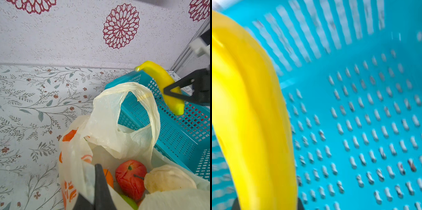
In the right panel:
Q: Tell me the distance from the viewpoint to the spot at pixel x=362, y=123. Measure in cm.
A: Approx. 23.6 centimeters
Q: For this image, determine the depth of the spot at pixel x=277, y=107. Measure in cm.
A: Approx. 7.7 centimeters
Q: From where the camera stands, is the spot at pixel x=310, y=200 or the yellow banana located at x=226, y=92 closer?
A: The yellow banana located at x=226, y=92
